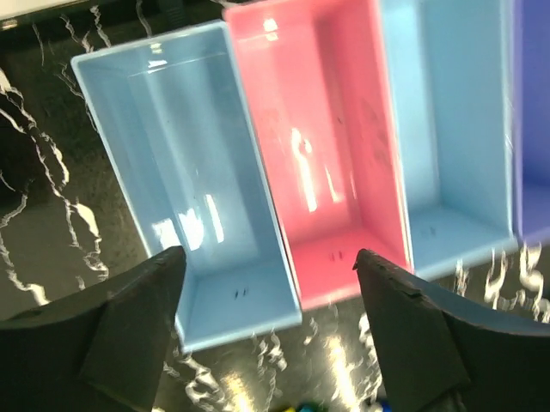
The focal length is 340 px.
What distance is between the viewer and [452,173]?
257 millimetres

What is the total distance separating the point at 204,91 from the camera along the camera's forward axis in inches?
8.96

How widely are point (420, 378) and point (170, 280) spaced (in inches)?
3.53

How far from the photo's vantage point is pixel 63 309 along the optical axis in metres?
0.077

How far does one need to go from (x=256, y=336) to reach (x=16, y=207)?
20.9 cm

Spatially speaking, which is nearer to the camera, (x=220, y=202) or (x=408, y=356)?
(x=408, y=356)

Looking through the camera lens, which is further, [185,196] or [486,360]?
[185,196]

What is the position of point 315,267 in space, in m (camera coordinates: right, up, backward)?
(0.028, -0.041, -0.236)

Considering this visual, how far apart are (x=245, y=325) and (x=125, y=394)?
0.115 m

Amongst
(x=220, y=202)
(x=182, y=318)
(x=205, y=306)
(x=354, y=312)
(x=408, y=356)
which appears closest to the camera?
(x=408, y=356)

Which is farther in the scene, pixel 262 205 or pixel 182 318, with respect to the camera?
pixel 262 205

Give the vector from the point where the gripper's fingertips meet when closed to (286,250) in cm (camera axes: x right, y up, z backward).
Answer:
(0.8, -0.5, -4.7)

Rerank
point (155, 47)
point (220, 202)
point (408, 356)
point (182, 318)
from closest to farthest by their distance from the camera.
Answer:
point (408, 356), point (155, 47), point (182, 318), point (220, 202)

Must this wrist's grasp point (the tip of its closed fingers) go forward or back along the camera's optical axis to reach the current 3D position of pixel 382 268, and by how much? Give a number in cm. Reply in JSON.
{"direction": "back", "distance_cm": 2.9}

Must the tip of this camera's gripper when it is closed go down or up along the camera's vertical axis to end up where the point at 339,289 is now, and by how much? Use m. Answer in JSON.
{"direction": "down", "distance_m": 0.031}

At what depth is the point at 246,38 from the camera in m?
0.221

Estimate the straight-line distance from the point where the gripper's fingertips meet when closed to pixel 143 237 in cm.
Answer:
7.5

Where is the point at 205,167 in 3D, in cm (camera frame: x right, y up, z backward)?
(-5.1, 3.0, -24.2)

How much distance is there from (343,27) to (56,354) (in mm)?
213

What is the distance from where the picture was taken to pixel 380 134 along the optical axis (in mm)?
194

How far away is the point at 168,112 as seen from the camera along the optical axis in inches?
8.96

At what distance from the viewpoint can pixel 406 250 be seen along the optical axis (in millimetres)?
209

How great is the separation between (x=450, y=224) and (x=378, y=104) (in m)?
0.125

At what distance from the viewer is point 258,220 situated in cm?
25.9

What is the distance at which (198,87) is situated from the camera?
226mm

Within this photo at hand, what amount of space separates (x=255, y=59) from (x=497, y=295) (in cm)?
31.7

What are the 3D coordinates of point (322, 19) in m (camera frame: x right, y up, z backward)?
(0.031, 0.126, -0.220)
